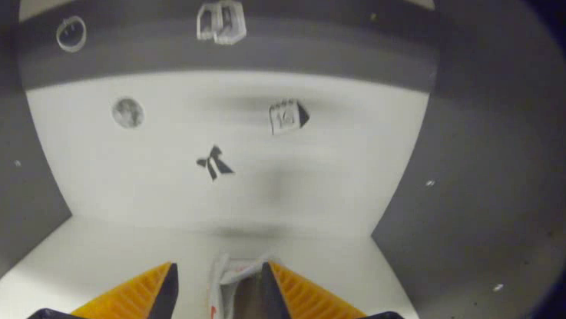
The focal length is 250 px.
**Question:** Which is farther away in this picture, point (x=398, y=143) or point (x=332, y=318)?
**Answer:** Point (x=398, y=143)

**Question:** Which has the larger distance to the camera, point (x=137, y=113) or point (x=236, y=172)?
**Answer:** Point (x=236, y=172)

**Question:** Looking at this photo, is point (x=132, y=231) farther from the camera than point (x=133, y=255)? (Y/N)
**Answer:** Y

